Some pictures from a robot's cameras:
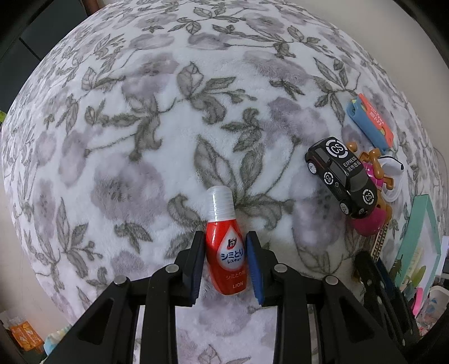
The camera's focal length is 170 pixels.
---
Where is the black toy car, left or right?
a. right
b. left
a

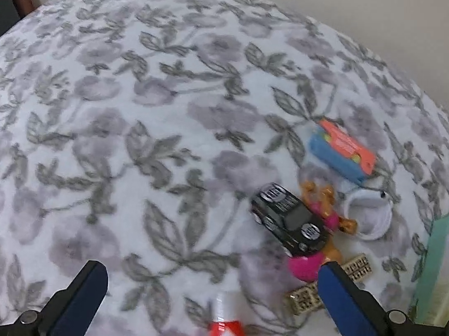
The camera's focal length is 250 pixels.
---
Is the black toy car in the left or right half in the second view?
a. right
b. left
a

